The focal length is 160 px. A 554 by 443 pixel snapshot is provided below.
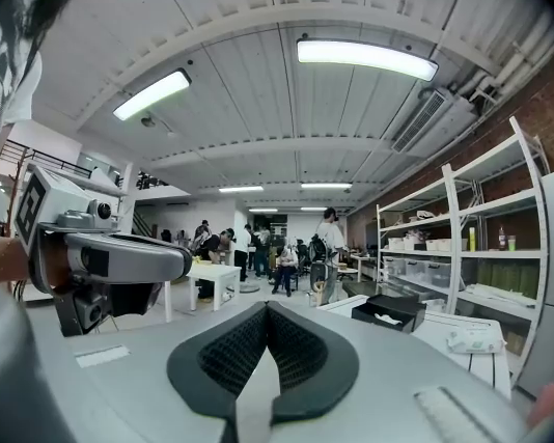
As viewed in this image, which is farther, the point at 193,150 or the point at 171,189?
the point at 171,189

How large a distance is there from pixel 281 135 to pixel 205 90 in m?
1.391

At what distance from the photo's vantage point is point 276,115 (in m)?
2.050

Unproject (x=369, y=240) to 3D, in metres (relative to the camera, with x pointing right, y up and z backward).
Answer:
(2.743, -0.544, -4.279)

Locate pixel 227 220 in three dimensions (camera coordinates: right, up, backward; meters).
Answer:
(-1.623, 0.034, -4.999)

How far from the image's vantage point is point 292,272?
3438 mm

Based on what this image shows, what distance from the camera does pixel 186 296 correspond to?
2490 mm

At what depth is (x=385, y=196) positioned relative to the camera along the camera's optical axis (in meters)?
3.965

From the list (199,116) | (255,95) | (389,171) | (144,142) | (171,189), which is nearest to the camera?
(255,95)

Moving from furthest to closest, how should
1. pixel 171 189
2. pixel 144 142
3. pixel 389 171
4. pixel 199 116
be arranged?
pixel 171 189 > pixel 389 171 > pixel 144 142 > pixel 199 116

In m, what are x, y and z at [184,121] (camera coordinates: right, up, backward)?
(-1.447, 1.593, -1.994)

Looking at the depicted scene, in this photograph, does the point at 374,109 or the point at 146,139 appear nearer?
the point at 374,109

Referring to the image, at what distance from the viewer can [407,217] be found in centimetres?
300.9

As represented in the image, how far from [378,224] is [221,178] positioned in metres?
4.221

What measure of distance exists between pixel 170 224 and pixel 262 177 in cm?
385.0

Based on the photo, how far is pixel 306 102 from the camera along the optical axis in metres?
1.786

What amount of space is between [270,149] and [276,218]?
309.3cm

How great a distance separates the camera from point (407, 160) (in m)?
2.829

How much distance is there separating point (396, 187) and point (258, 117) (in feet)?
11.711

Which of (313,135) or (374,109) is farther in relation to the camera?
(313,135)

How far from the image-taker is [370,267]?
4223 millimetres

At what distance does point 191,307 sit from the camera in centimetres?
199.0

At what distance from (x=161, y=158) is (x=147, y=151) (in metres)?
0.365
